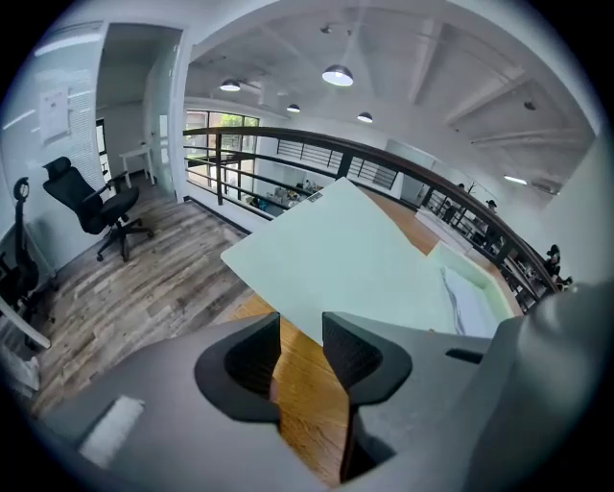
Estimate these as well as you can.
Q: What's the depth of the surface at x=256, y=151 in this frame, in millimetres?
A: Somewhere near 5993 millimetres.
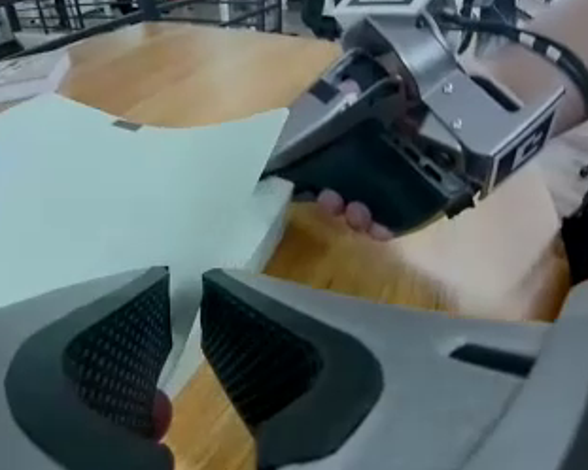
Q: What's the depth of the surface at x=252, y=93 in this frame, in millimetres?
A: Somewhere near 403 millimetres.
